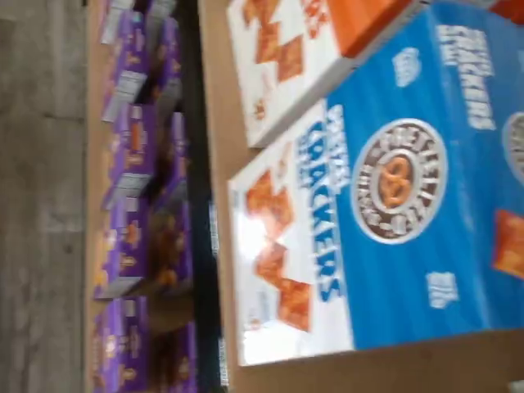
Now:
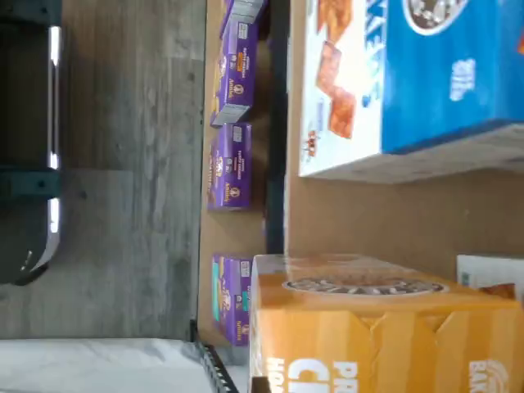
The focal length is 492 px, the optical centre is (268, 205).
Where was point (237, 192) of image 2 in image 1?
[132, 373]
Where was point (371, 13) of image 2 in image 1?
[317, 217]
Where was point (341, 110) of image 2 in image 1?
[292, 302]
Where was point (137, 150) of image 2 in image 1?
[6, 336]
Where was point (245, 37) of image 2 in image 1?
[135, 210]
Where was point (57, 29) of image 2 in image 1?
out of view
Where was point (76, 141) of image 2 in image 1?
out of view
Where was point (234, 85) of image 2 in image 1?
[125, 257]
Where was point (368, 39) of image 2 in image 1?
[317, 239]
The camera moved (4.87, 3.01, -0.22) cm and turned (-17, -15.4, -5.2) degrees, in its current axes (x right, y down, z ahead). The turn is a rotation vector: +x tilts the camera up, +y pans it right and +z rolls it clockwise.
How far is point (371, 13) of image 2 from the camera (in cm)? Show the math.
Same point in image 1: (317, 217)
Lens distortion: small
Without the rotation = (317, 217) rotated by (17, 15.4, 5.2) degrees = (469, 74)
Parallax in x = 469 − 371 = 98 px
Pixels from centre = 469 − 268 = 201 px
Depth = (focal length × move right − pixels from centre × move ahead) / parallax = (492 × 4.87 − 201 × (-0.22)) / 98 = (2396.04 − (-44.22)) / 98 = 2440.26 / 98 = 24.9 cm
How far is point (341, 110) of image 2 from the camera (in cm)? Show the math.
Same point in image 1: (292, 302)
Lens distortion: small
Without the rotation = (292, 302) rotated by (17, 15.4, 5.2) degrees = (426, 163)
Parallax in x = 426 − 341 = 85 px
Pixels from centre = 426 − 268 = 158 px
Depth = (focal length × move right − pixels from centre × move ahead) / parallax = (492 × 4.87 − 158 × (-0.22)) / 85 = (2396.04 − (-34.76)) / 85 = 2430.8 / 85 = 28.6 cm
